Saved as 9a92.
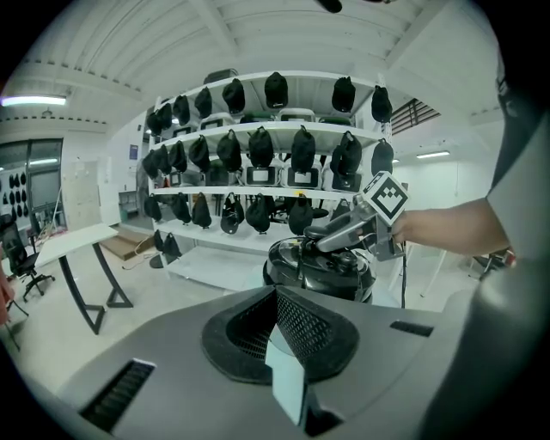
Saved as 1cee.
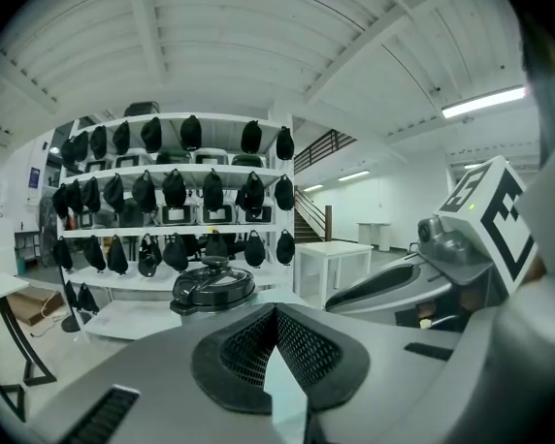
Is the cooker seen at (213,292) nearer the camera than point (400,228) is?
Yes.
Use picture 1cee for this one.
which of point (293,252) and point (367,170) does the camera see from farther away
Point (367,170).
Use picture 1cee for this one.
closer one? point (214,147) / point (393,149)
Point (214,147).
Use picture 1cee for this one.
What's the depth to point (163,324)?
90.7 cm.
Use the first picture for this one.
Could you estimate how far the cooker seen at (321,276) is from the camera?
20.2 cm.
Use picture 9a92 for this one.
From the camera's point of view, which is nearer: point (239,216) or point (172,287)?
Point (239,216).
